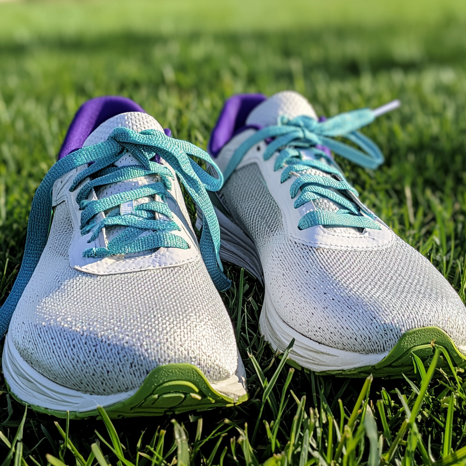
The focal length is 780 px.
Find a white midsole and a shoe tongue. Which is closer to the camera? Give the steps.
White midsole: at (74, 398), depth ≈ 33.2 cm
Shoe tongue: at (124, 160), depth ≈ 41.2 cm
Compare the depths: 33.2 < 41.2
Answer: white midsole
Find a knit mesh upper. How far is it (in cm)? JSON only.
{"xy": [119, 322], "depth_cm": 33.7}
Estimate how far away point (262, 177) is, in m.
0.462
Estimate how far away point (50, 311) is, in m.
0.344
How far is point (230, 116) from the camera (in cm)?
51.0
